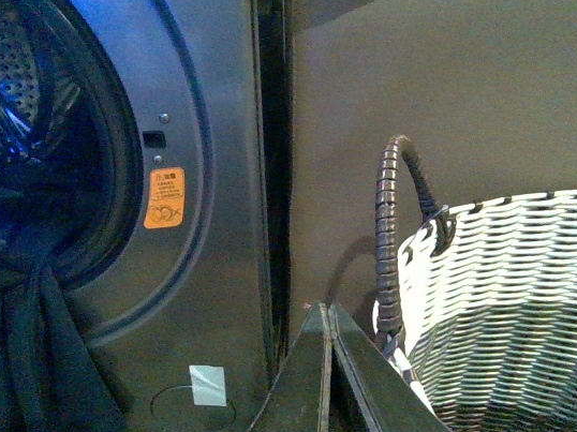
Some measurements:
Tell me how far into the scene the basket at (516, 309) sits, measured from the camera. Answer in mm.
around 433 mm
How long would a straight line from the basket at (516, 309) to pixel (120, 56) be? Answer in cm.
around 43.4 cm
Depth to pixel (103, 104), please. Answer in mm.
around 348 mm
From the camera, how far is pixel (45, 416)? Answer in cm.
around 49.7 cm
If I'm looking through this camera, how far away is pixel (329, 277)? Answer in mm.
around 452 mm
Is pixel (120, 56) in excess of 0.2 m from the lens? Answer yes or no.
yes
